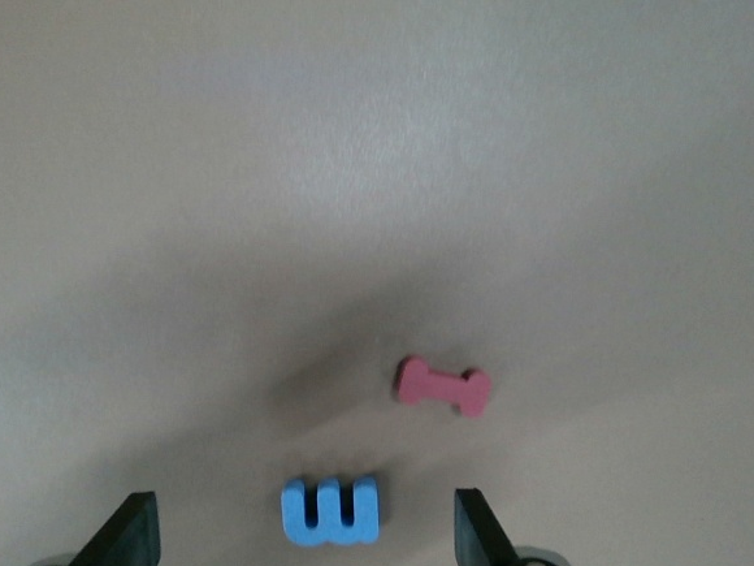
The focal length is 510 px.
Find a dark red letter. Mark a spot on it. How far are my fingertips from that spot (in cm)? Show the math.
Where the fingertips would meet: pixel (307, 497), depth ≈ 16.4 cm
Dark red letter: pixel (442, 387), depth ≈ 18.2 cm
Ahead = object depth − fingertip depth = 18.2 − 16.4 = 1.8 cm
Right of the fingertips ≈ 4.8 cm
Down from the fingertips ≈ -3.4 cm
Total distance = √(ahead² + right² + down²) = √(1.8² + 4.8² + (-3.4)²) = 6.2 cm
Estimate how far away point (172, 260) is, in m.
0.180
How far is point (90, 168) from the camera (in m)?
0.174
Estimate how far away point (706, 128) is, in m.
0.174
